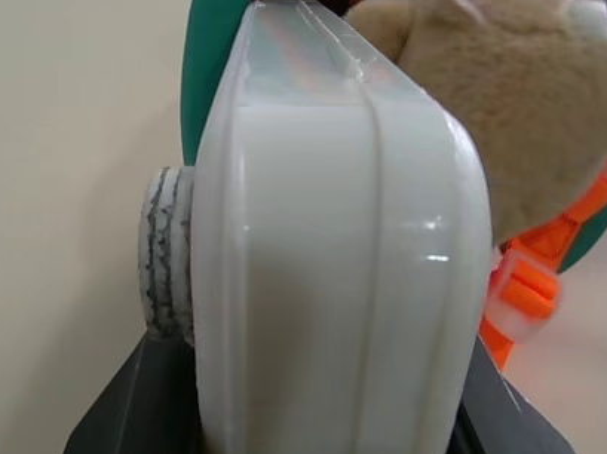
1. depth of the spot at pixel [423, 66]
12.6 centimeters
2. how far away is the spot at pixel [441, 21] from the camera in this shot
12.5 centimeters
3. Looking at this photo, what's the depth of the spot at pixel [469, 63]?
12.3 centimeters
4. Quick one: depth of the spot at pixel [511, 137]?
12.4 centimeters
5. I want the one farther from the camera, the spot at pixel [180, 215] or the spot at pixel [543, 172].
The spot at pixel [543, 172]
